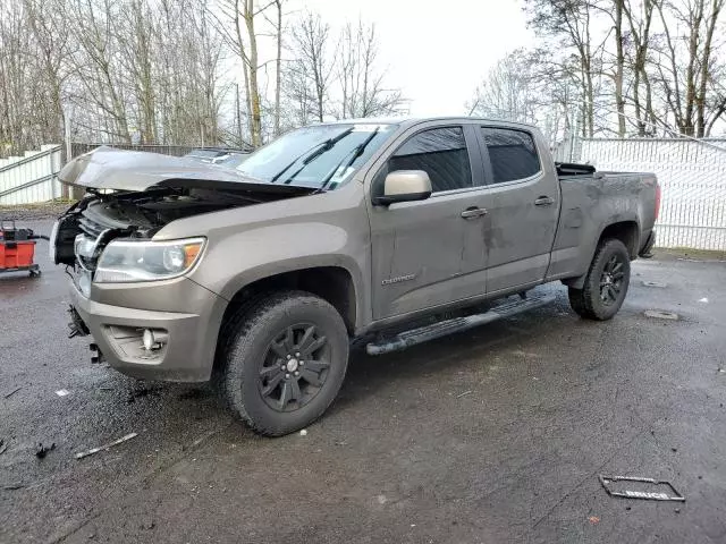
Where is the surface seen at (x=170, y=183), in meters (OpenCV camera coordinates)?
(-0.97, -0.45, 3.05)

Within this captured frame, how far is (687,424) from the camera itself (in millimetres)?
3766

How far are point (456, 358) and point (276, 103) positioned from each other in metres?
21.8

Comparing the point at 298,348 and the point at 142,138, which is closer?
the point at 298,348

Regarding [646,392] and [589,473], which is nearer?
[589,473]

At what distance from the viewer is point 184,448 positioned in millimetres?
3371

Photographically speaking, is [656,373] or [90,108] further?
[90,108]

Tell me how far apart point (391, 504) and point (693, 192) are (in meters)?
11.2

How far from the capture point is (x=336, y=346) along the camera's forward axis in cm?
367

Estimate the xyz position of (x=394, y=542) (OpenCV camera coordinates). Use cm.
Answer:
(13, 115, 257)

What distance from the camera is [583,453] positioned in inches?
132

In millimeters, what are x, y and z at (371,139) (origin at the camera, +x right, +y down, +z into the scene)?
(58, -902, 4109)

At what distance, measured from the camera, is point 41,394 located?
4.07m

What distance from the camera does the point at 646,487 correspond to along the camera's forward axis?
3.01 metres

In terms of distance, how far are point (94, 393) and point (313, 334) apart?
1.68 metres

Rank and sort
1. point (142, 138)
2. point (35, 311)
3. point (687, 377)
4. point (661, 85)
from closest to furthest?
point (687, 377)
point (35, 311)
point (661, 85)
point (142, 138)

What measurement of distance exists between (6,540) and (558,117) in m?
12.3

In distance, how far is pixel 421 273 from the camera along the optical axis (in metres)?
4.09

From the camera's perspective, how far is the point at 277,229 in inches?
131

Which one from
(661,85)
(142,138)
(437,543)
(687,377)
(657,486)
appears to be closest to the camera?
(437,543)

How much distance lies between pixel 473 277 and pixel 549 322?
2.04m

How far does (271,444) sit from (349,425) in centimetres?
52

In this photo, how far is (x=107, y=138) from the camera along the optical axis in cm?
3108
